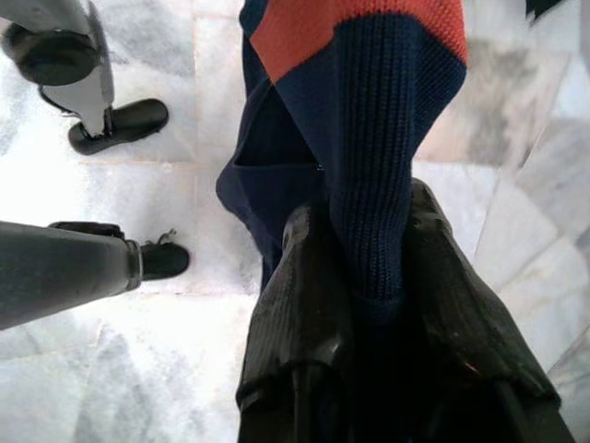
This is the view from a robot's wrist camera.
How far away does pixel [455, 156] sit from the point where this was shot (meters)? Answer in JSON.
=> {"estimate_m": 0.836}
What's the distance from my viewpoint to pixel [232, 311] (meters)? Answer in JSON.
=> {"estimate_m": 0.731}
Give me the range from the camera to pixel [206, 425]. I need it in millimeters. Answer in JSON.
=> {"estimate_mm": 729}
